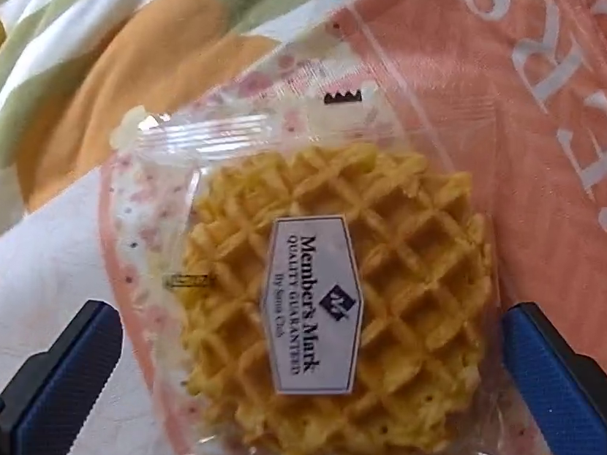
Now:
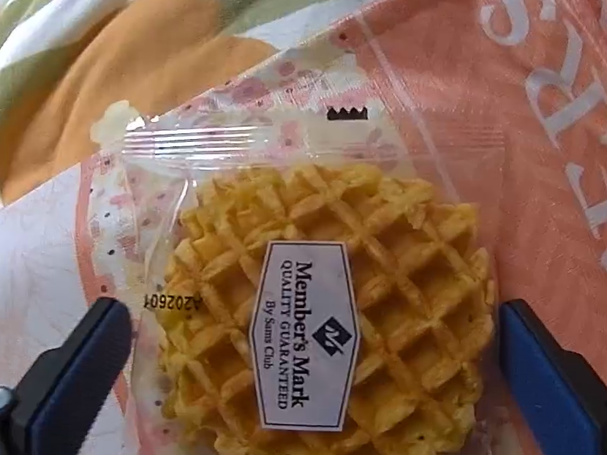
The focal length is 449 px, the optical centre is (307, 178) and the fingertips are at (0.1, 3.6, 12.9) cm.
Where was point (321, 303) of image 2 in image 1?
[326, 273]
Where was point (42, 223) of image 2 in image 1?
[67, 224]
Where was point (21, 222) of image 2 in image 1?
[46, 226]
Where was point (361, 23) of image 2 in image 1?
[353, 12]
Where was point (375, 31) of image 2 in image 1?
[366, 18]
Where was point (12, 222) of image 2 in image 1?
[38, 227]
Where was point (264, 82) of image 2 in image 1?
[266, 75]
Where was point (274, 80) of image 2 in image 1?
[275, 72]
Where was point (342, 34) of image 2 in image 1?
[336, 23]
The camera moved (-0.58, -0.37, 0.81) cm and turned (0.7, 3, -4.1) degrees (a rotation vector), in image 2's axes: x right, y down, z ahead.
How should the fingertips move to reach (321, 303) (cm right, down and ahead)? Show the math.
In image 1: (326, 273)
Lens distortion: small
With the camera's turn undone = (326, 273) rotated by (-0.7, -3, 4.1) degrees = (295, 279)
Shift in x = 295 - 321 = -26 px
Pixels from centre = 295 - 307 = -12 px
Depth = (focal length × move right - pixels from centre × move ahead) / shift = (449 × (-0.58) - (-12) × 0.81) / (-26) = (-260.42 - (-9.72)) / (-26) = -250.7 / (-26) = 9.6 cm
Right of the camera = (x - centre x) × depth / focal length = (321 - 307) × 9.6 / 449 = 0.3 cm
Down from the camera = (y - centre y) × depth / focal length = (303 - 178) × 9.6 / 449 = 2.7 cm
Offset = (right, down, depth) - fingertips = (0.3, 2.7, 9.6) - (0.1, 3.6, 12.9) = (0.2, -0.9, -3.3) cm
Would closing now pinch that exact spot? maybe
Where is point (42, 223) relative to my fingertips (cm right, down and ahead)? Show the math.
In image 1: (67, 224)
Lens distortion: too large to triangulate
Depth by eye ≈ 13.7 cm
Right of the camera ≈ -9.3 cm
Down from the camera ≈ 1.6 cm
Offset = (right, down, depth) - fingertips = (-9.3, 1.6, 13.7) - (0.1, 3.6, 12.9) = (-9.4, -2.0, 0.8) cm
Would closing now pinch that exact spot? no
